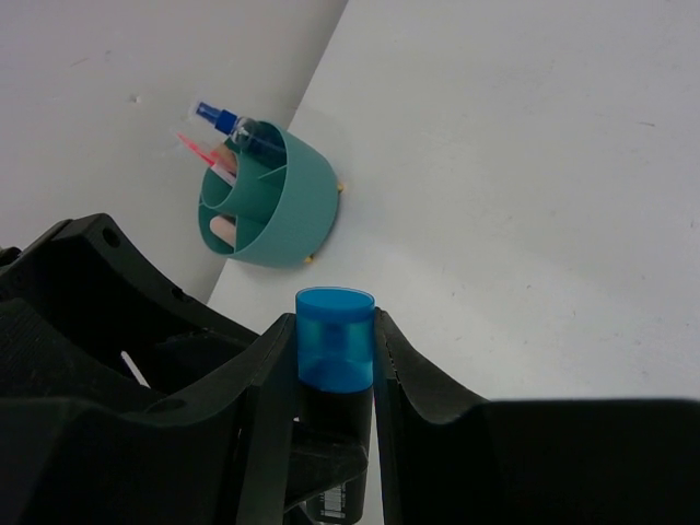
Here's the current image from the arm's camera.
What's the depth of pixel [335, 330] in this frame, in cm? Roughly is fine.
Maybe 14 cm.
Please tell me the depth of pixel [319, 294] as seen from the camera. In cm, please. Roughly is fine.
Around 14 cm.
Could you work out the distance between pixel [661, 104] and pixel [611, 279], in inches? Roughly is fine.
Roughly 5 in.
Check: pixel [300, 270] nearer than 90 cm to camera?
Yes.
